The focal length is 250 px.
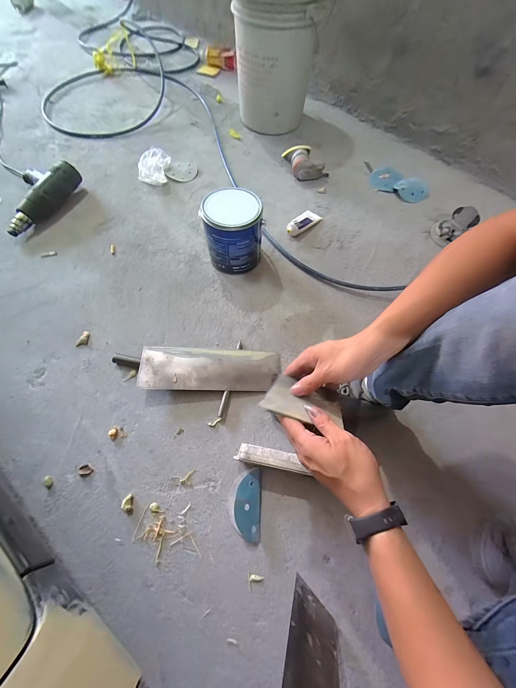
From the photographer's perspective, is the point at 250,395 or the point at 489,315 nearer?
the point at 489,315

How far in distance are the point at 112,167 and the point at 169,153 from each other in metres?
0.20

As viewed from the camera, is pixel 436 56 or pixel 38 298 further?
pixel 436 56

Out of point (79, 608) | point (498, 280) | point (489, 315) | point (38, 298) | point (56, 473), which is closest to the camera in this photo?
point (489, 315)

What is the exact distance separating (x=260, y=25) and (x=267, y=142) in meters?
0.29

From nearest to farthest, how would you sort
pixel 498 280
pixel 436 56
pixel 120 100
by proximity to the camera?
pixel 498 280 < pixel 436 56 < pixel 120 100

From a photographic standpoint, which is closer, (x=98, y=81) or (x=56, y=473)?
(x=56, y=473)

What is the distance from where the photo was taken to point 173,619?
0.41m

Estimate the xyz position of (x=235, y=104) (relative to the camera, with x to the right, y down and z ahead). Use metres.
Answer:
(-0.088, -0.940, 0.996)

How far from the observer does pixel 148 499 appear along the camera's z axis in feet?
1.59

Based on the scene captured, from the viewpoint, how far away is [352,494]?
0.26 metres

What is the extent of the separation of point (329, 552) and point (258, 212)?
71.1cm

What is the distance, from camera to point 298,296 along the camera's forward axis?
0.69 meters

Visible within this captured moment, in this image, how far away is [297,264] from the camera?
0.73m

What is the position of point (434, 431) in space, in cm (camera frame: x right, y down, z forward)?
(38.6, 19.1, 55.4)

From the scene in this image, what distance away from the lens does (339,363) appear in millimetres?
323

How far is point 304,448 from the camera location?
0.29 m

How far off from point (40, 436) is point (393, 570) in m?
0.64

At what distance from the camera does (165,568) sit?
442 mm

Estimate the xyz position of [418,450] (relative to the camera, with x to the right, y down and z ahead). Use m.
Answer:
(0.336, 0.222, 0.529)

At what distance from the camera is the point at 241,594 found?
0.43m

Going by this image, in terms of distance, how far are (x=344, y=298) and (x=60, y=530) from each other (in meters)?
0.79

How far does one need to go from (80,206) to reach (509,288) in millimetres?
1034
